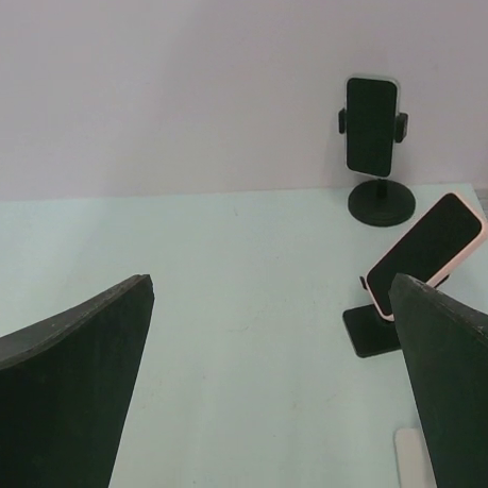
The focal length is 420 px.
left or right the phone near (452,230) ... right
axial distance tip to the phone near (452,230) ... 19.1 centimetres
